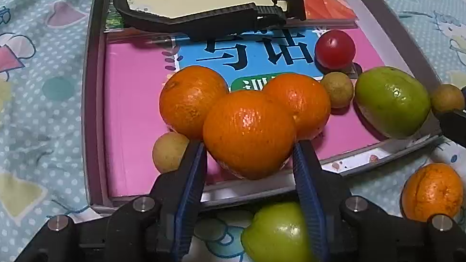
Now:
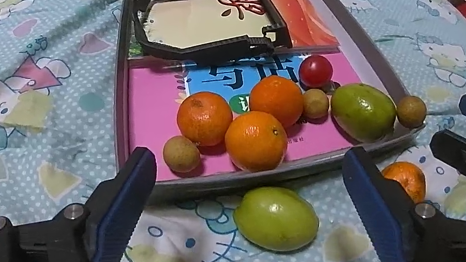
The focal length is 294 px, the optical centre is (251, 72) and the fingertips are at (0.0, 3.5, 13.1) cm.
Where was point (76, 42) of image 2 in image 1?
[43, 13]
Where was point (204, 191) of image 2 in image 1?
[203, 210]
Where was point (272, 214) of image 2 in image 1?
[289, 234]
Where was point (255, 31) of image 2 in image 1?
out of view
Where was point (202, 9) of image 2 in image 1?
out of view
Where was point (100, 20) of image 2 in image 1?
out of view
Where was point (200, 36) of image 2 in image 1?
[194, 4]
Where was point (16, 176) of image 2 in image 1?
out of view
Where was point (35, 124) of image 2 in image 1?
out of view
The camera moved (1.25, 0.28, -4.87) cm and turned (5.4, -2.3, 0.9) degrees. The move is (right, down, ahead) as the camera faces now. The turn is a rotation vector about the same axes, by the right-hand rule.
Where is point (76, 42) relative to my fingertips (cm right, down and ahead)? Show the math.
Same point in image 1: (43, 13)
Lens distortion: too large to triangulate
Depth by eye ~ 23.2 cm
Right of the camera ~ -16.0 cm
Down from the camera ~ -2.7 cm
Offset = (right, down, depth) - fingertips = (-16.0, -2.7, 23.2) - (0.0, 3.5, 13.1) = (-16.0, -6.2, 10.1) cm
Between the fingers? no
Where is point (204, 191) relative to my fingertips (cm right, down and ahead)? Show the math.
Same point in image 1: (203, 210)
Lens distortion: noticeable, but triangulation still works here
With the camera's turn undone = (203, 210) rotated by (-5.4, 2.3, -0.9) degrees = (215, 245)
Disparity in y = 245 - 191 = 54 px
Pixels from centre = 245 - 72 = 173 px
Depth = (focal length * move down - pixels from centre * move ahead) / disparity = (294 * 0.28 - 173 * (-4.87)) / 54 = (82.32 - (-842.51)) / 54 = 924.83 / 54 = 17.1 cm
Right of the camera ~ -2.9 cm
Down from the camera ~ 7.4 cm
Offset = (right, down, depth) - fingertips = (-2.9, 7.4, 17.1) - (0.0, 3.5, 13.1) = (-2.9, 3.9, 4.0) cm
Between the fingers? no
